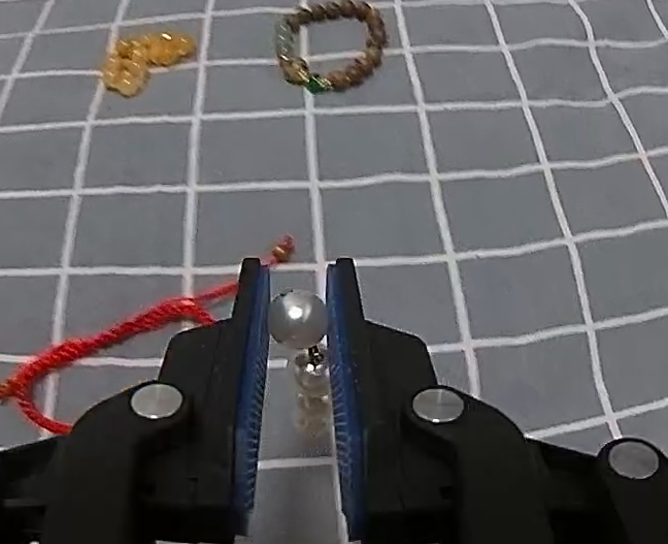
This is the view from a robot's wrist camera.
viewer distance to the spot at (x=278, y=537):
0.191 meters
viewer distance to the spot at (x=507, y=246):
0.244 meters
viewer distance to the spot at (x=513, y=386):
0.218 meters
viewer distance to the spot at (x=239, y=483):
0.073 meters
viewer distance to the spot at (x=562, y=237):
0.245 meters
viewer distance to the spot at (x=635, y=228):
0.245 meters
